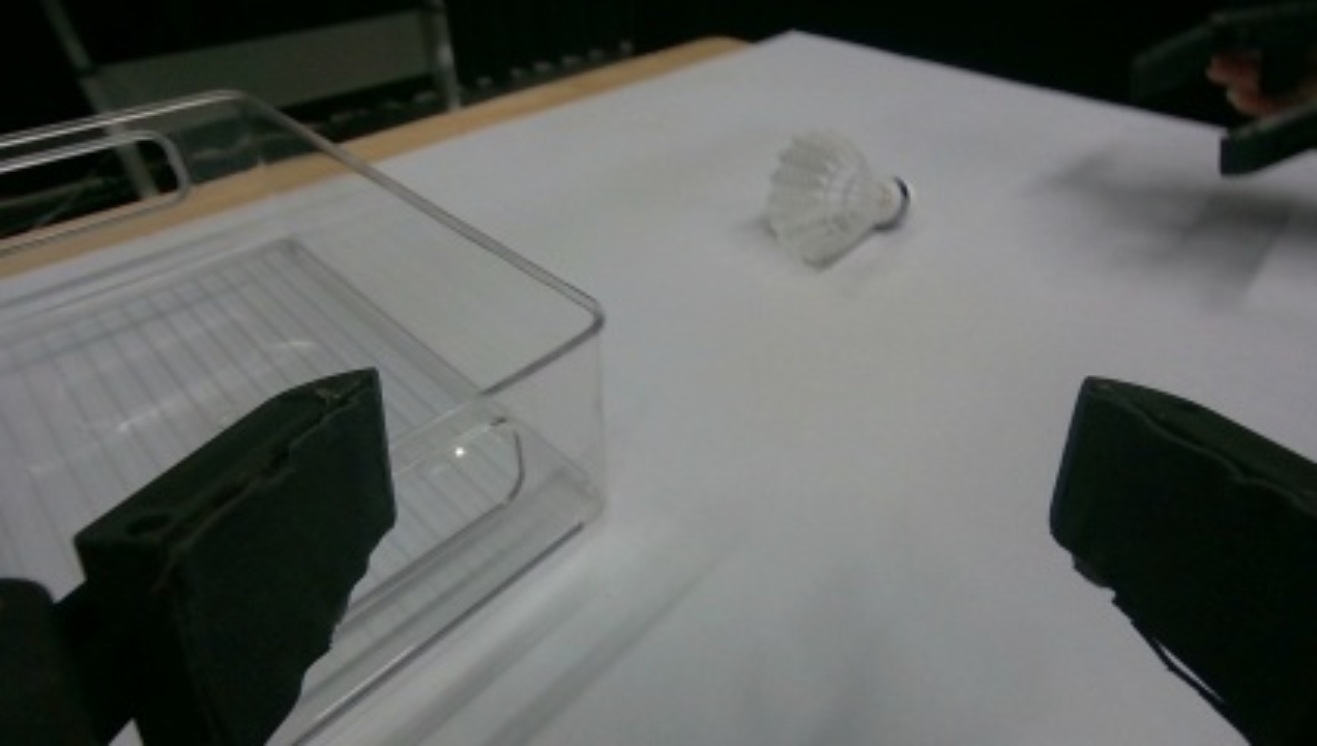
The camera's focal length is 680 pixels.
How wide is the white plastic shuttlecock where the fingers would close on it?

Maybe 5.7 centimeters.

